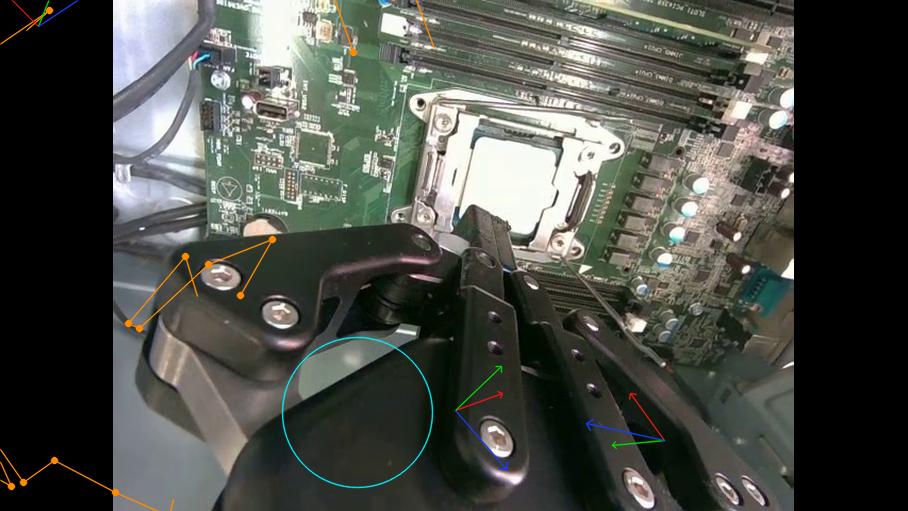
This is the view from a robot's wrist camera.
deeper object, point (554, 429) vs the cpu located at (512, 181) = cpu located at (512, 181)
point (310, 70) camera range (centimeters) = 18.6
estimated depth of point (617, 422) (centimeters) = 8.0
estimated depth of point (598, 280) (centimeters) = 23.7
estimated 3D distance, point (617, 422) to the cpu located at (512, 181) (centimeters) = 13.9
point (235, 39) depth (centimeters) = 18.1
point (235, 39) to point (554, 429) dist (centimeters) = 19.7
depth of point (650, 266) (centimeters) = 23.4
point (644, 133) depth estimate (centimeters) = 20.1
